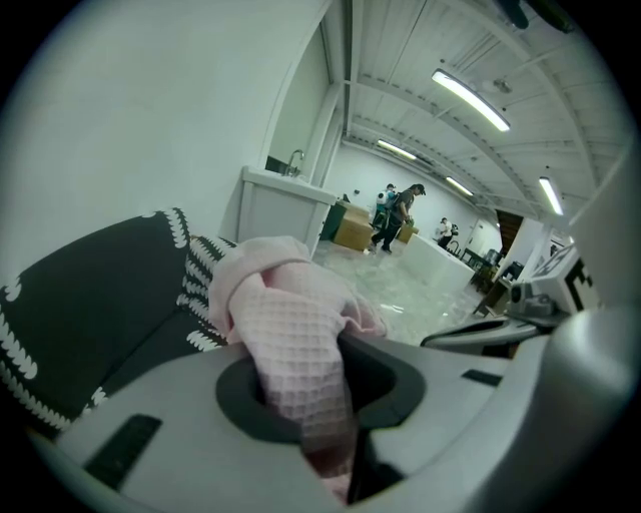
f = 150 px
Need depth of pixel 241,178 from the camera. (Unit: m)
0.677 m.

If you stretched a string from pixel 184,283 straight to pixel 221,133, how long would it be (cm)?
56.2 cm.

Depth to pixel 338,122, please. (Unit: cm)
253.0 cm.

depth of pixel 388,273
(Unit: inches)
83.3 in.

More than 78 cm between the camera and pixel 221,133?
No.

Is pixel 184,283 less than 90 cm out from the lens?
Yes.

